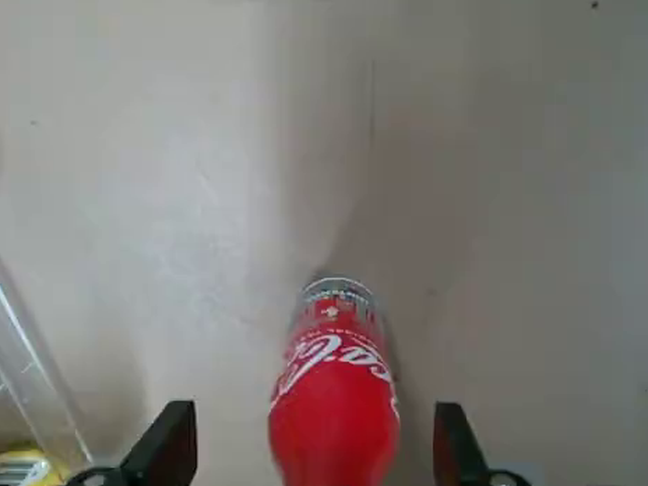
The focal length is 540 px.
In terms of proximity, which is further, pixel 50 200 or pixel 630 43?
pixel 50 200

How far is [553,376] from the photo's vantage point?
12.57 inches

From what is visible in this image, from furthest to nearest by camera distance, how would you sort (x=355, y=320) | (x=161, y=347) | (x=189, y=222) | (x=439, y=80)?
(x=161, y=347) > (x=189, y=222) > (x=439, y=80) > (x=355, y=320)

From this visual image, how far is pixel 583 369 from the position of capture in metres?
0.32

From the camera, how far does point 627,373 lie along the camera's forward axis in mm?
317

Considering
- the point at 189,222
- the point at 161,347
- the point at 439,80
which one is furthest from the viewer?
the point at 161,347

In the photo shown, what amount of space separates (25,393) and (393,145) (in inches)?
10.51

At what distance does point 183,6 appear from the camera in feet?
0.91

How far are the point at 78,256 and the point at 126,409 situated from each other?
0.328ft

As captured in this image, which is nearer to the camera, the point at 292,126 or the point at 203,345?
the point at 292,126

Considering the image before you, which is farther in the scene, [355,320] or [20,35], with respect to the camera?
[20,35]

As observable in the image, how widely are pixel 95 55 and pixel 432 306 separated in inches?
8.93

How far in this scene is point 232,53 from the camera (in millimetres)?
281

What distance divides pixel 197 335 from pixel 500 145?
0.666 feet

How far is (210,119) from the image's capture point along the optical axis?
0.29 m

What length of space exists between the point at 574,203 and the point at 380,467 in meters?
0.19

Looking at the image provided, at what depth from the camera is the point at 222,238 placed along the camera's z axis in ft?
1.01

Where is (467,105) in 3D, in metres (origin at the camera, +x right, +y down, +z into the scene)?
(0.075, -0.072, 0.282)

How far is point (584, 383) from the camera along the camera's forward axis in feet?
1.05

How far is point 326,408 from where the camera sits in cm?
18.7

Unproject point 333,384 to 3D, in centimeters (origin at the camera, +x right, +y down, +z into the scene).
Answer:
(0.3, 5.2, 19.7)

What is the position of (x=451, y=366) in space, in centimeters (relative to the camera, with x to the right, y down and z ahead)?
(7.6, 7.4, 32.0)

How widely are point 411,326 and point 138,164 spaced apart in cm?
17.8
